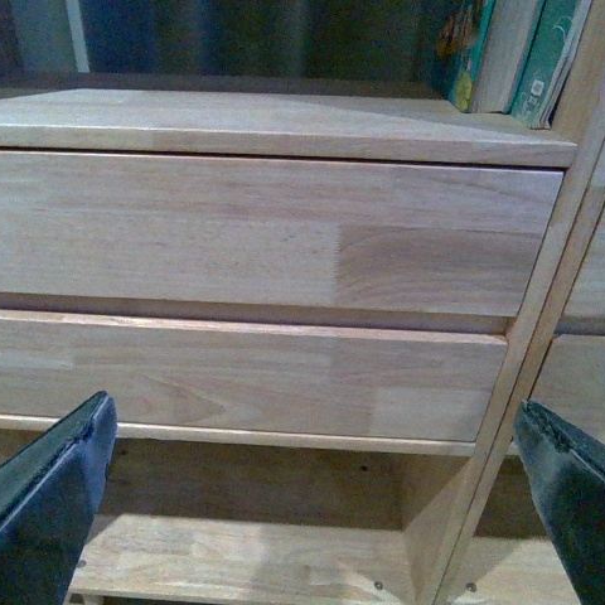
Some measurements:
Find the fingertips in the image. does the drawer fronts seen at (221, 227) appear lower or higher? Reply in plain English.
The drawer fronts seen at (221, 227) is higher in the image.
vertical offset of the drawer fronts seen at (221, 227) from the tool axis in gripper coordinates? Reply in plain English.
For the arm to point straight at the drawer fronts seen at (221, 227), its up/down shift in the end effector's frame is 8.0 centimetres down.
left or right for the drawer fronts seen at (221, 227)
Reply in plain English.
The drawer fronts seen at (221, 227) lies to the gripper's left.
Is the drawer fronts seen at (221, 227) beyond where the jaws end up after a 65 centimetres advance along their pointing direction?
no
